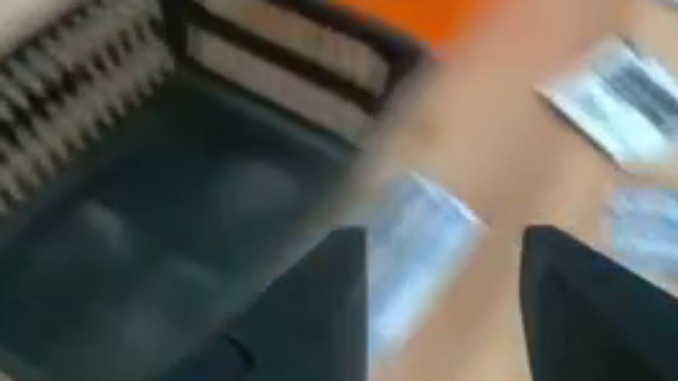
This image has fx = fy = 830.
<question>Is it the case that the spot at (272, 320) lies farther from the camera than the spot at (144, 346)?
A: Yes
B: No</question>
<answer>B</answer>
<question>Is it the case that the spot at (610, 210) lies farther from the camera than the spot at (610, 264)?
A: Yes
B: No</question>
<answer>A</answer>
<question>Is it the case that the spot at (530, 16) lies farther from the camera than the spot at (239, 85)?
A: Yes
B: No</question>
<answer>A</answer>
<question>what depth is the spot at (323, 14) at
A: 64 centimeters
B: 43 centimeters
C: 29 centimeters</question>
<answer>C</answer>
